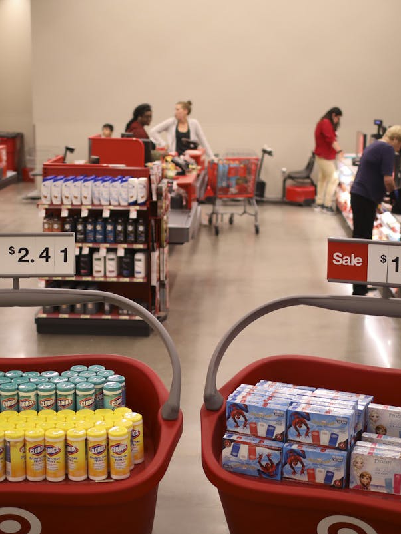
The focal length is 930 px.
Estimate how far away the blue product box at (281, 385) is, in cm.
455.5
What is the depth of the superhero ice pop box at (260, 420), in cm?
418.4
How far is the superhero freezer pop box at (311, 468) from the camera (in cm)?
408.6
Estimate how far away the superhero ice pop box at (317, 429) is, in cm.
411.3
